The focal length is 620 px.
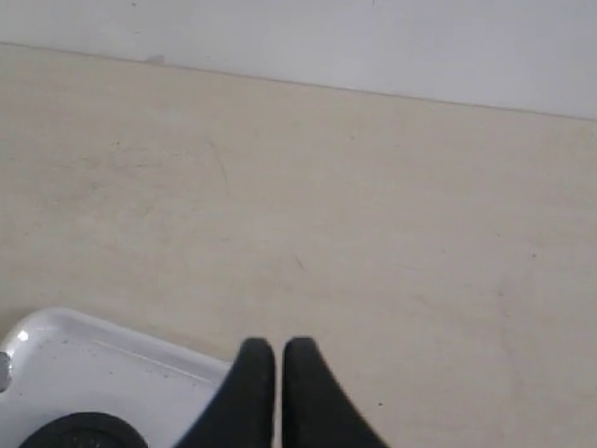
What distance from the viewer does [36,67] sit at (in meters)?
0.641

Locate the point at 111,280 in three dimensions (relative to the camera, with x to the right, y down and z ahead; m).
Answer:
(-0.144, 0.043, 0.480)

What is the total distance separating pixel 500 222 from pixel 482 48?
163 mm

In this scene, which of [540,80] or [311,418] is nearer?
[311,418]

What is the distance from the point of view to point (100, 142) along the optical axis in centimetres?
57.5

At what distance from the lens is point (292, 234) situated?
0.515 metres

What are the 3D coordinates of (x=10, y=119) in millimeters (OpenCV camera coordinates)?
(-273, -99, 590)

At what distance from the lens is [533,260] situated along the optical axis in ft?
1.668

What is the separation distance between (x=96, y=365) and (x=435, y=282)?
0.849ft

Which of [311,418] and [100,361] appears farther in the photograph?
[100,361]

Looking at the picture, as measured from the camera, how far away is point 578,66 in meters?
0.570

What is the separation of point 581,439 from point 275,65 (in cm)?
42.0

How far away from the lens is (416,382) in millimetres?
436

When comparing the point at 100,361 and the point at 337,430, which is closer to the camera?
the point at 337,430

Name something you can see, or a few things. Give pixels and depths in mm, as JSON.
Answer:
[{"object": "tray", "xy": [52, 343], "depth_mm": 443}]

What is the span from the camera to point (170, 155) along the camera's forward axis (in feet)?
1.867

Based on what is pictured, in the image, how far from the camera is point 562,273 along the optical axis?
1.642 feet

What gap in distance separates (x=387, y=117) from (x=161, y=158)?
0.223 meters
